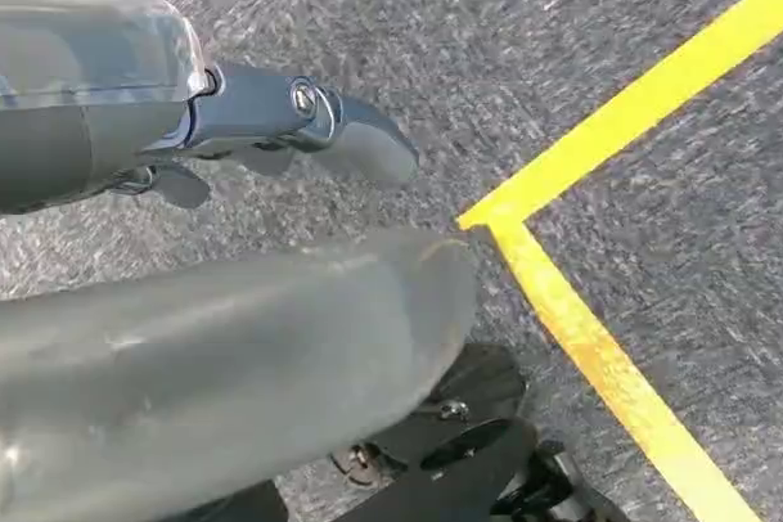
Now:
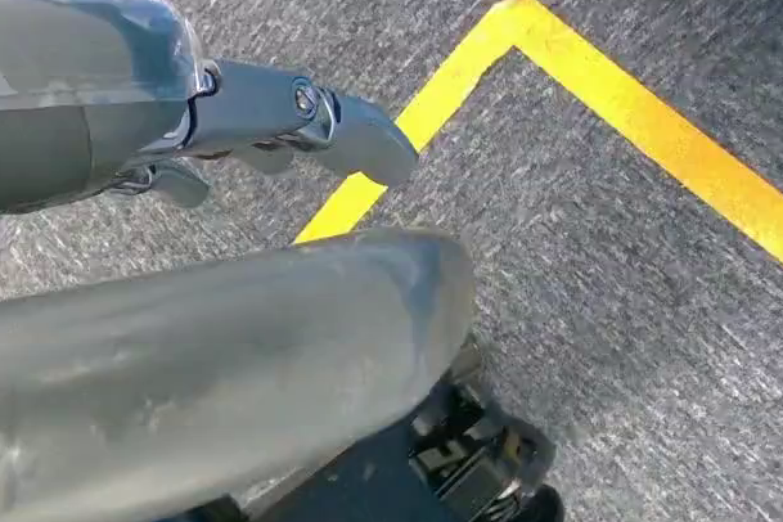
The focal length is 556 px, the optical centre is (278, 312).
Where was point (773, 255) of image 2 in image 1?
out of view
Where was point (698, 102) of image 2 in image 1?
out of view
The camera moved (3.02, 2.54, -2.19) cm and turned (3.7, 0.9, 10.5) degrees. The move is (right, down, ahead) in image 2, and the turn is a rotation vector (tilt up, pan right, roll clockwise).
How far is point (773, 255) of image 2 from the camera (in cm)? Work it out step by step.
Same point in image 1: out of view, so can't triangulate
Depth ≈ 25.2 cm
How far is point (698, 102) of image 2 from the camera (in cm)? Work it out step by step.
Same point in image 1: out of view, so can't triangulate
Depth ≈ 24.7 cm
